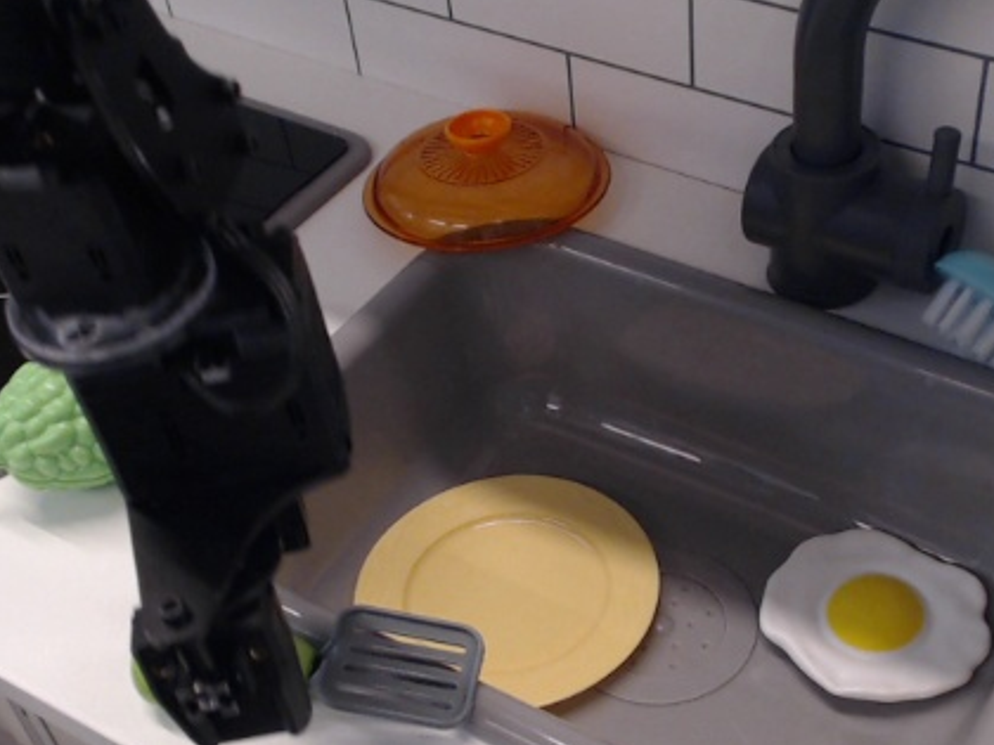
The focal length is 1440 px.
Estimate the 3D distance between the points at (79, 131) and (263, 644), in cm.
10.7
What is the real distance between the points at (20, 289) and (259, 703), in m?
0.109
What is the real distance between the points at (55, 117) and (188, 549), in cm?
8.6
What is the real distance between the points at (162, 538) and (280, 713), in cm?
5.8
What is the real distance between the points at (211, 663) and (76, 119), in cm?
10.7
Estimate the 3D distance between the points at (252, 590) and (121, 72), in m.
0.111
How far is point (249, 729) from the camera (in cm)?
33.2
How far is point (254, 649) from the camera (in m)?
0.297
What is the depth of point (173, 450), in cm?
29.0
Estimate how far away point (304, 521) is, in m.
0.369
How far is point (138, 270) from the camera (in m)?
0.259
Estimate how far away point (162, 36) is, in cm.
24.8
